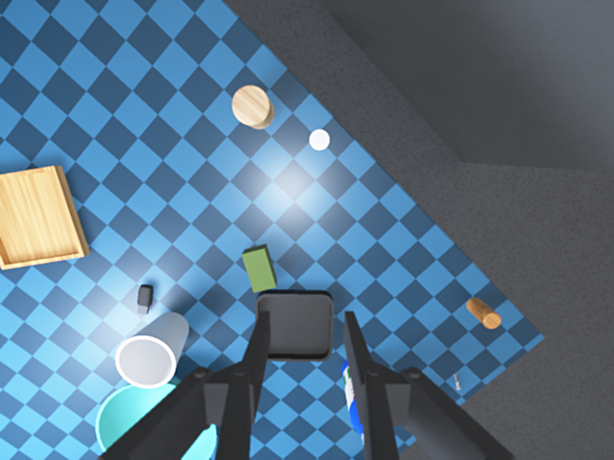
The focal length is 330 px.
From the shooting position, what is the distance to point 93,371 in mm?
464

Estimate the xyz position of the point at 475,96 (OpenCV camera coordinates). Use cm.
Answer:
(39.0, -31.0, 76.2)

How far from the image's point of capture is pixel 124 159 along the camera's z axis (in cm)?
39.8

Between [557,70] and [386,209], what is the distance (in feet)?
1.259

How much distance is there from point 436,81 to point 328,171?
0.628 metres

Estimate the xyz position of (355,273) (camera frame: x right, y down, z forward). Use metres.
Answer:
(0.064, 0.058, 0.434)

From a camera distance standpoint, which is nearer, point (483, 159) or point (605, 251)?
point (483, 159)

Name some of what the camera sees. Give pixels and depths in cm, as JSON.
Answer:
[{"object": "coin", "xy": [318, 139], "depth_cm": 39.3}, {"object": "block", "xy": [259, 267], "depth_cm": 40.7}, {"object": "cylinder", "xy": [252, 106], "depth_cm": 32.7}, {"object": "tray", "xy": [298, 324], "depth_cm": 44.7}, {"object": "bolt", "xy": [457, 381], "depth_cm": 46.9}, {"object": "plug", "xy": [145, 298], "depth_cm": 42.7}]

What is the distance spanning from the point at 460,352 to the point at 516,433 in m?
1.398

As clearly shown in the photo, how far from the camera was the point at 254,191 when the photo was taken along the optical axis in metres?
0.408

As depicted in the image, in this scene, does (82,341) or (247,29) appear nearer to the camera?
(247,29)

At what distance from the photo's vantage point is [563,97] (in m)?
0.551

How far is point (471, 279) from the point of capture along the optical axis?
43.8 centimetres

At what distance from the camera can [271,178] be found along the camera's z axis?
405 mm

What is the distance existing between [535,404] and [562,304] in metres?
0.467

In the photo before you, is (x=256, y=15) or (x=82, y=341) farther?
(x=256, y=15)

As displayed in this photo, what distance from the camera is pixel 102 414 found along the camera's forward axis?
42.6 cm

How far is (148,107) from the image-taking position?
0.385m
